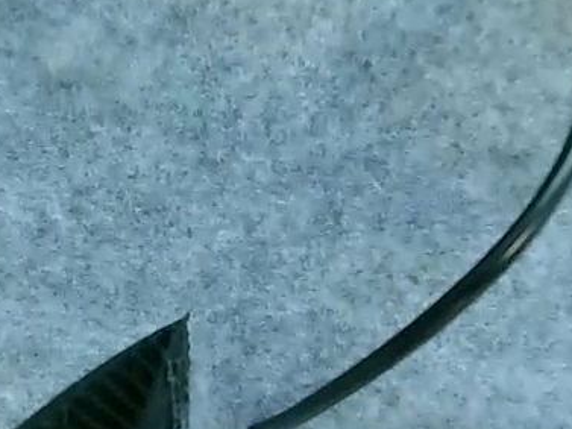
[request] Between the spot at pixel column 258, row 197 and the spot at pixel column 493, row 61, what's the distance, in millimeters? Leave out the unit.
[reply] 48
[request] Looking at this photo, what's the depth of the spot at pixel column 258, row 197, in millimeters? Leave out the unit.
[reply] 135
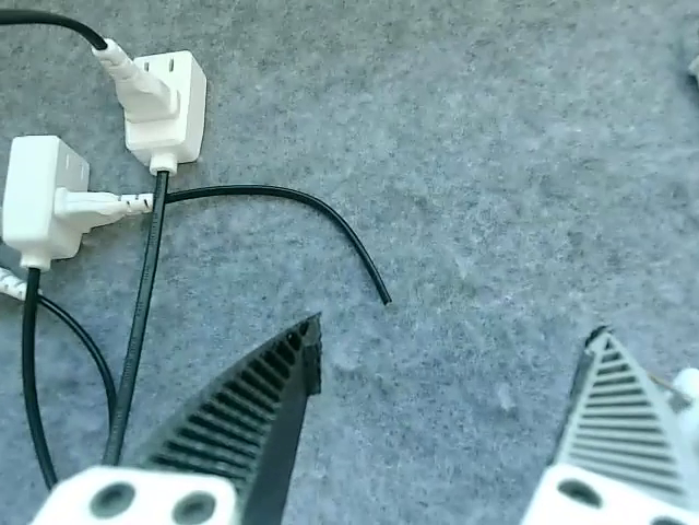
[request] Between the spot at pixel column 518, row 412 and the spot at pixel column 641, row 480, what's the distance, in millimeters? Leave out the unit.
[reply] 108
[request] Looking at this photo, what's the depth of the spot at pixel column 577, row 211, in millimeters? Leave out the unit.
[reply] 194
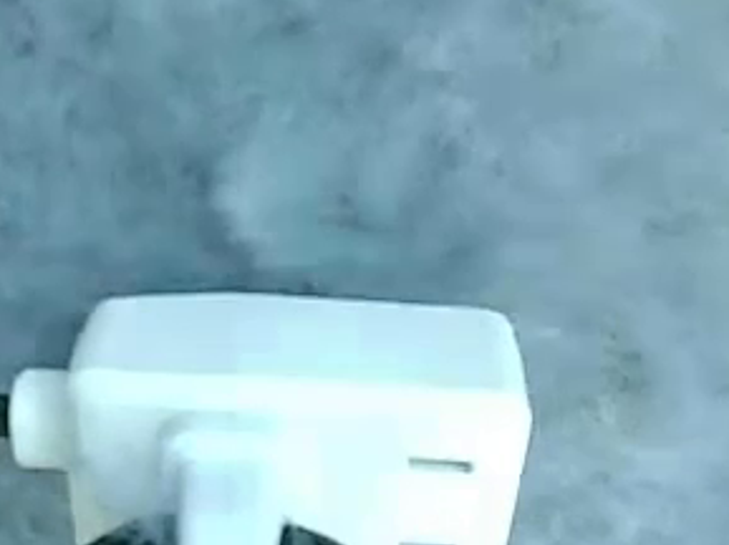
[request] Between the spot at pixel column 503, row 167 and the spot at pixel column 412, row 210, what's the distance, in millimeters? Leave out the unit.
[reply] 12
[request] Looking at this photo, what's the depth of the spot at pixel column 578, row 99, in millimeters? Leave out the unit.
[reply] 134
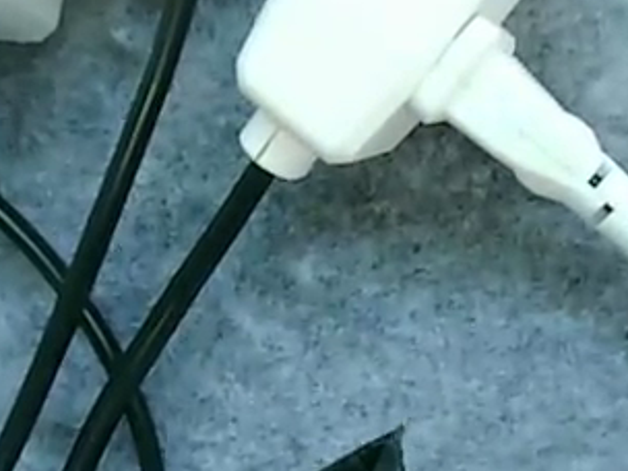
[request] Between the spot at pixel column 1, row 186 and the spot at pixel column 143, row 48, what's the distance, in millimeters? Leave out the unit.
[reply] 31
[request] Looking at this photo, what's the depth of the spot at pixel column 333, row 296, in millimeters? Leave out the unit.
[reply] 141
